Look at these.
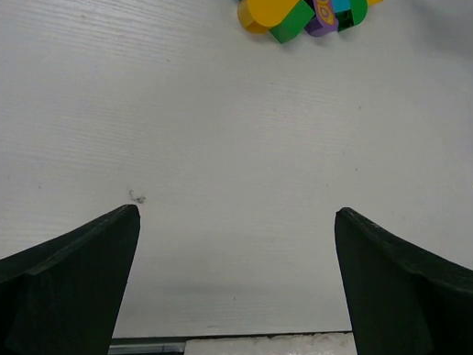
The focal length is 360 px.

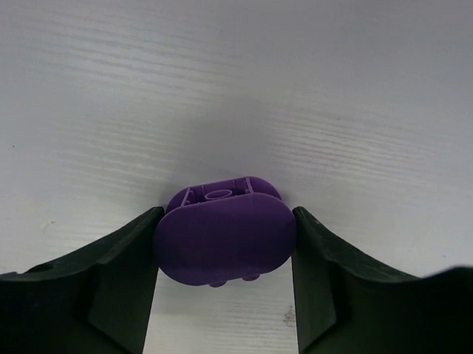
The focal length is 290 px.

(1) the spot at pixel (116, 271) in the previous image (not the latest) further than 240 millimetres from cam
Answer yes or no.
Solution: no
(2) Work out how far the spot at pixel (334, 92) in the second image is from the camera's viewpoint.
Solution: 138 millimetres
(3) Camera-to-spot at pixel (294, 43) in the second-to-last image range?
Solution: 354 millimetres
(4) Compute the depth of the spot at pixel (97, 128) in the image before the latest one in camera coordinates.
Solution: 315 millimetres
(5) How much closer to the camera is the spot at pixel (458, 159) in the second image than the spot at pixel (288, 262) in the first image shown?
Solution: 237 millimetres
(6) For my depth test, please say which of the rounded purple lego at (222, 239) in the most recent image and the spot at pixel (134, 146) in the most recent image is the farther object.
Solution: the spot at pixel (134, 146) in the most recent image
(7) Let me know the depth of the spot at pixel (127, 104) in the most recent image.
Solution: 134 millimetres
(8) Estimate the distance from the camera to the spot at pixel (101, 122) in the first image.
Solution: 315 millimetres
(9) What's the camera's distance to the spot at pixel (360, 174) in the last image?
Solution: 150 millimetres
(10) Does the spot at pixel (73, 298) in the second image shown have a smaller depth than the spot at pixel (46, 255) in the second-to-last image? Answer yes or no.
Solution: yes
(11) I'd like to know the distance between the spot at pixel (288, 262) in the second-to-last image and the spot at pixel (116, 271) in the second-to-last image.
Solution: 285 millimetres
